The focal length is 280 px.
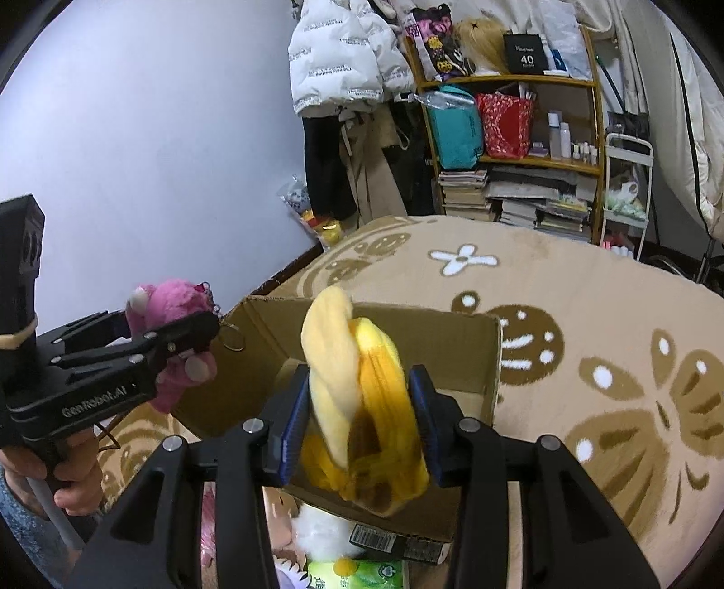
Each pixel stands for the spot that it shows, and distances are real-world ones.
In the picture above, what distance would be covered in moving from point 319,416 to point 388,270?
14.25 inches

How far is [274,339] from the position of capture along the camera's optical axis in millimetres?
316

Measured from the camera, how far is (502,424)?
215 mm

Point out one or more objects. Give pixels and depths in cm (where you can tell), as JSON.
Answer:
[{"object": "pink bear", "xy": [168, 308], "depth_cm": 13.4}, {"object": "yellow plush pouch", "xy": [363, 390], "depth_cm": 9.2}, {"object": "white fluffy toy", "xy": [320, 529], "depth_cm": 15.0}, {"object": "green packet", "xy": [354, 574]}]

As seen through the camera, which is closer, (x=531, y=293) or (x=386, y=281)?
(x=531, y=293)

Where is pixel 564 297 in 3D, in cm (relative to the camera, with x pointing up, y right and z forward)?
(0.4, 26.8, 29.7)

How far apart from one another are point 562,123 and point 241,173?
1.30 meters

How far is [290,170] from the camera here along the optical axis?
1.18 m

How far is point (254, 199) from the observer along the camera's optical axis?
3.619 ft

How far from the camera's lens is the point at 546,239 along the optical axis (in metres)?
0.40

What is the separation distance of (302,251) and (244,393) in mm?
1181

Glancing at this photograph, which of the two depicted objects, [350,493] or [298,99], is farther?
[298,99]

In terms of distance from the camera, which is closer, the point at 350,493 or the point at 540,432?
the point at 350,493

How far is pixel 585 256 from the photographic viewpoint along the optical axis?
34.8cm

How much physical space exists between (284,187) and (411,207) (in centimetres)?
57.4

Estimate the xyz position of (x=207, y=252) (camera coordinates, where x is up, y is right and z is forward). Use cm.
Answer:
(20.2, -63.8, 102.0)

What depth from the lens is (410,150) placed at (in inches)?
42.34

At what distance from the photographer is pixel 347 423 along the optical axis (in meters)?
0.09
